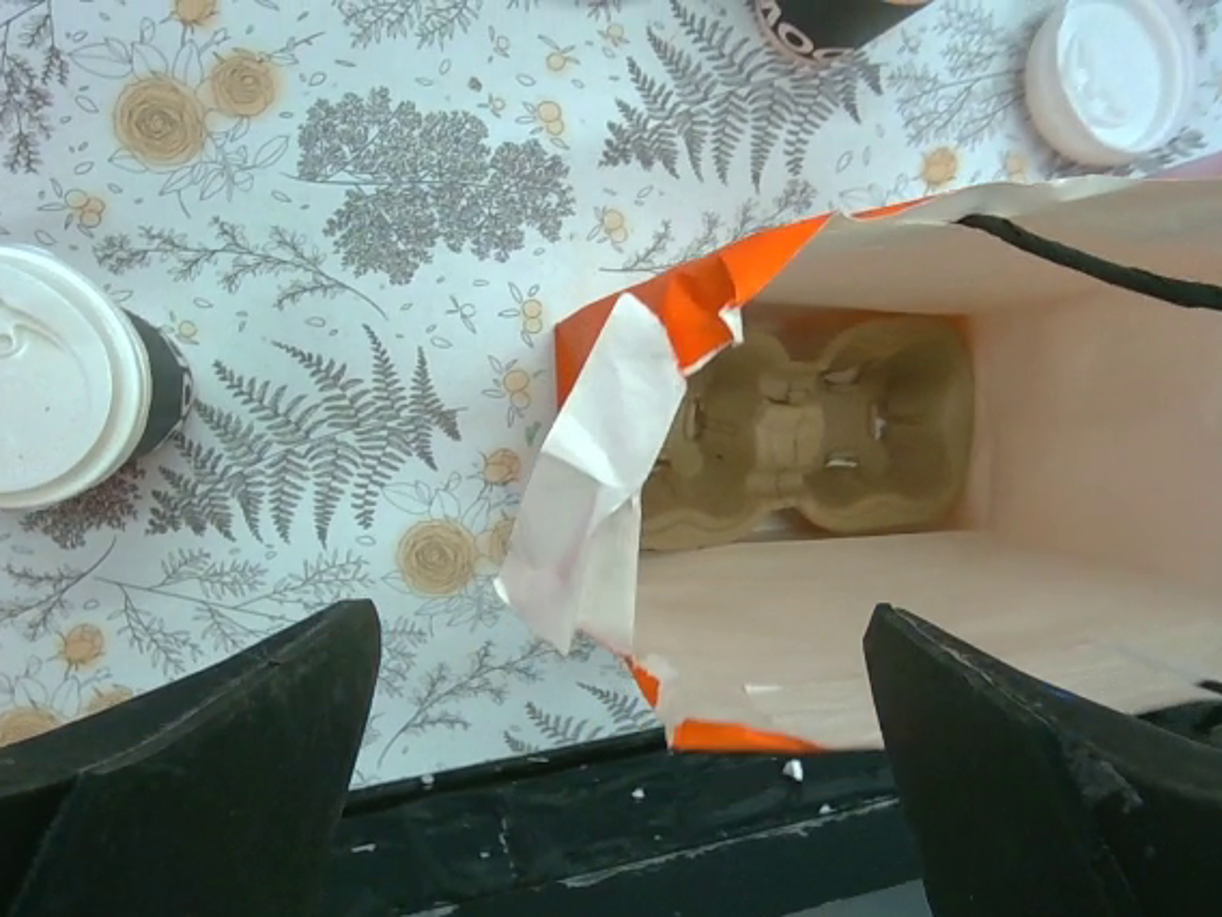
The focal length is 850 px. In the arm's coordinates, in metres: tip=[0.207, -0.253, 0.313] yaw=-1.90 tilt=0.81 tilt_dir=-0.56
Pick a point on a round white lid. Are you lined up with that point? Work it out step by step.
Round white lid: pixel (52, 375)
Where the gripper would land if lowered vertically: (562, 569)
Gap right in the image ~ -0.158 m
Gap up in the image ~ 0.054 m
Image right, in the arm's axes = (cos(yaw), sin(yaw)) = (cos(-1.90), sin(-1.90)) = (-0.323, -0.946)
Image up, in the arm's axes = (-sin(yaw), cos(yaw)) = (0.946, -0.323)
Move = gap right * image right + gap up * image up = -0.158 * (-0.323, -0.946) + 0.054 * (0.946, -0.323) = (0.102, 0.132) m
New position = tip + move = (0.207, -0.253) + (0.102, 0.132) = (0.309, -0.121) m
Length of the move = sqrt(0.102**2 + 0.132**2) = 0.167 m
Lined up (within 0.02 m)? 0.167 >= 0.02, so no
